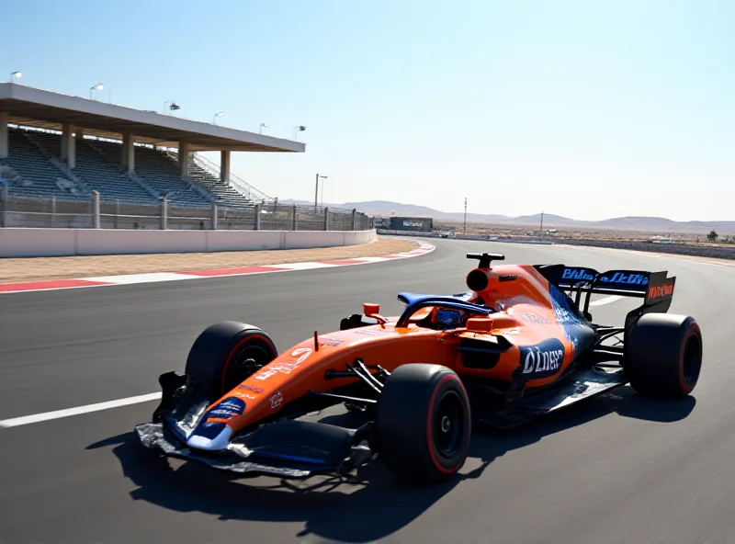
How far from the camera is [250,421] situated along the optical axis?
4.25 m

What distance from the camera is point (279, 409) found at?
4469mm

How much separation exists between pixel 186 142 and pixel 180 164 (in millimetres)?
1255

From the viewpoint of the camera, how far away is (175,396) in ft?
15.5

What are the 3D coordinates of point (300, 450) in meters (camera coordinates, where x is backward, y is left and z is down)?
(-3.98, 0.35, 0.94)

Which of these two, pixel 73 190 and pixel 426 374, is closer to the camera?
pixel 426 374

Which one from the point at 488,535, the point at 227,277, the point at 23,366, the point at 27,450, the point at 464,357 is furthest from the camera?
the point at 227,277

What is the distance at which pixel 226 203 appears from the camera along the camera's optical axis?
39438 millimetres

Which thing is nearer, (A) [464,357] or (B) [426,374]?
(B) [426,374]

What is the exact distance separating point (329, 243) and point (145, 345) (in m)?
21.9

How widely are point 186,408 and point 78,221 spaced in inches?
674

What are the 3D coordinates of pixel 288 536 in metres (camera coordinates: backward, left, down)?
(-3.59, 0.38, 1.26)

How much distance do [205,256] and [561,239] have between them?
5222 cm

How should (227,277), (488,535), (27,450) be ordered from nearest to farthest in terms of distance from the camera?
1. (488,535)
2. (27,450)
3. (227,277)

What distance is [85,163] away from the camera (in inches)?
1362

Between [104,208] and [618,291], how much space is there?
16.6 meters

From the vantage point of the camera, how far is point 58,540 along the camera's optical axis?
11.4ft

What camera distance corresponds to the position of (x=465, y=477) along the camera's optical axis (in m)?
4.50

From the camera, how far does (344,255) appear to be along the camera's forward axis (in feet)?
87.1

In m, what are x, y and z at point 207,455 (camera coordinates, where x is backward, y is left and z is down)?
(-3.97, 0.84, 0.97)

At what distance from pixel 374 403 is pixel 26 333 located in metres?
5.90

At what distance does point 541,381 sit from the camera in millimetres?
6027

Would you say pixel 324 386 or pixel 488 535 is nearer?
pixel 488 535
